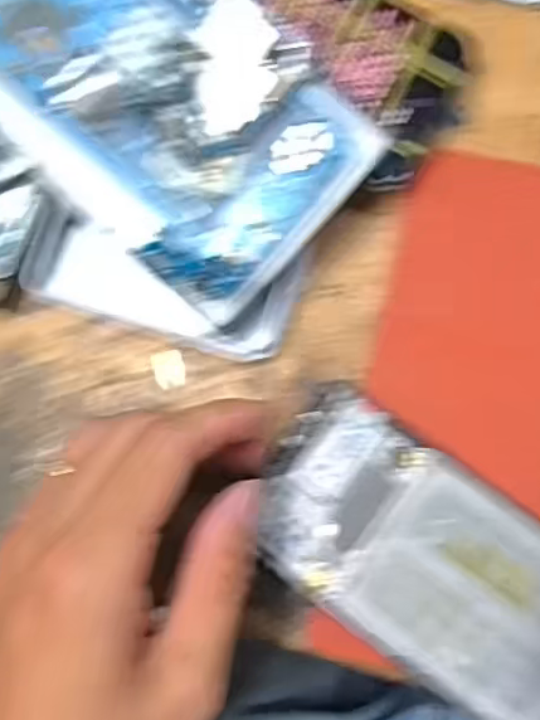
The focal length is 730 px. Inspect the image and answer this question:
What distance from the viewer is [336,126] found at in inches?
10.99

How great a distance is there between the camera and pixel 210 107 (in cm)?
28.0

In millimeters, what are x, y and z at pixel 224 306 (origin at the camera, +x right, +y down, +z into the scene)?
(-17, -20, 274)

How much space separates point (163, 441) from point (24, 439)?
96 mm

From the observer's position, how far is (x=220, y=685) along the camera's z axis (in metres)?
0.226

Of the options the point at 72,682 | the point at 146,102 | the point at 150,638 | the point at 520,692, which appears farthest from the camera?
the point at 146,102

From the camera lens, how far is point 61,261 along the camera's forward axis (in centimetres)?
29.7

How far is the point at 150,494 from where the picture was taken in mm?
219

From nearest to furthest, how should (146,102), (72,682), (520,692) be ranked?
(72,682) → (520,692) → (146,102)

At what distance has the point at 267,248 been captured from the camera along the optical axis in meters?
0.278

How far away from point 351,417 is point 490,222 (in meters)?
0.095

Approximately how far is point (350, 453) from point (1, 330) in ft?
0.491

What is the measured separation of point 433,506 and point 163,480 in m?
0.106

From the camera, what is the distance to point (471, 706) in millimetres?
260

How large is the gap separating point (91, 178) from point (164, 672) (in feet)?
0.601

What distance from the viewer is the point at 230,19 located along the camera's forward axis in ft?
0.882

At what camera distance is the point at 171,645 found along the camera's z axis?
22.0 centimetres

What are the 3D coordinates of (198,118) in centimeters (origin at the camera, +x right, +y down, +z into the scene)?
(-2.7, -9.2, 28.1)

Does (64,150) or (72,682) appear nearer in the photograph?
(72,682)

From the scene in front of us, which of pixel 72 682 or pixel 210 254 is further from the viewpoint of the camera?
pixel 210 254

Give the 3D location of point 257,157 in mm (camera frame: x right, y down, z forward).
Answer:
(-5, -78, 281)

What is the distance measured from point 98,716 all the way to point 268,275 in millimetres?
154
